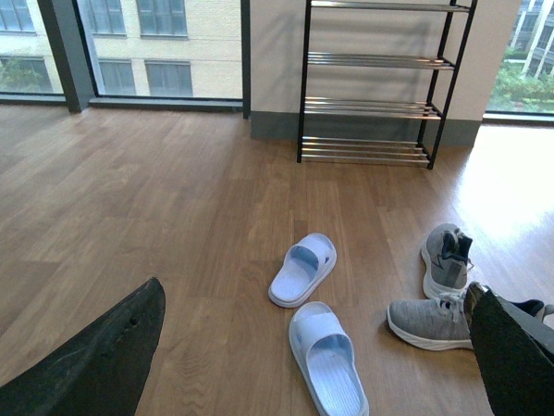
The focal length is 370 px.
<question>Now determine: the surface at <306, 205> or the side-on shoe at <440, 321>, which is farther from the camera? Answer in a sentence.</question>
<answer>I think the surface at <306, 205>.</answer>
<question>The surface at <189, 212>: less than 50 cm from camera? True or false?</question>
<answer>false</answer>
<question>How far from the camera would you say the surface at <44, 177> is? (Unit: centimetres) Answer in a sentence.</question>
<answer>The depth is 123.2 cm.</answer>
